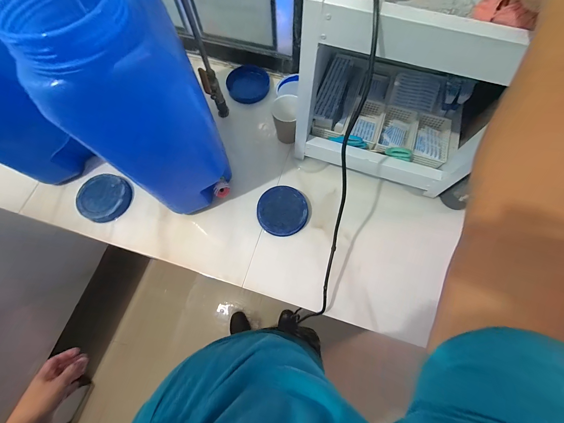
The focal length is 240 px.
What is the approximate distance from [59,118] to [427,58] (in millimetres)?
469

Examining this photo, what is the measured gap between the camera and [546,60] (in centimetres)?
19.9

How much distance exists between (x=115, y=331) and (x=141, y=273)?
32.3 centimetres

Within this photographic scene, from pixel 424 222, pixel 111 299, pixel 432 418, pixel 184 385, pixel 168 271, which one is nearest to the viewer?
pixel 432 418

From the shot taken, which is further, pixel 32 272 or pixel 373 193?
pixel 32 272

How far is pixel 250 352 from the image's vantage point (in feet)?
1.303

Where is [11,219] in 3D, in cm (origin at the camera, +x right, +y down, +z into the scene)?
(-83.7, 2.4, 74.9)

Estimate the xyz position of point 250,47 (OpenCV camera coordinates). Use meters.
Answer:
(-0.090, -0.465, 0.688)

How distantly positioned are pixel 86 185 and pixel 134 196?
116 mm

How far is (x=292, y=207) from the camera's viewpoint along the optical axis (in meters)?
0.574

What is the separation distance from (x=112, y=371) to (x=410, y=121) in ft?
5.812

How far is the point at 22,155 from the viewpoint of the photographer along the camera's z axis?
1.686 feet

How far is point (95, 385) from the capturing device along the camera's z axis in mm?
1238

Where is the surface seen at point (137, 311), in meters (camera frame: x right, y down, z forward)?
(-0.837, 0.583, 1.405)

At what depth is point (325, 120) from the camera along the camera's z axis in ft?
1.821

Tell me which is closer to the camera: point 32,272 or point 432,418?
point 432,418

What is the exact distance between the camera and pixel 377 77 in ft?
1.988

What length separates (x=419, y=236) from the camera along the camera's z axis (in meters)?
0.506

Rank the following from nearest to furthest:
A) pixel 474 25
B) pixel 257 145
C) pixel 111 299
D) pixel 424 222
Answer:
1. pixel 474 25
2. pixel 424 222
3. pixel 257 145
4. pixel 111 299

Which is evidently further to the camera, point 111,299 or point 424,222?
point 111,299

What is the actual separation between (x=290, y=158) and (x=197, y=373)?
492 millimetres

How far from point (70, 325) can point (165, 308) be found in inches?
17.53

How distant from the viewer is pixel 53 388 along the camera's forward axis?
17.26 inches
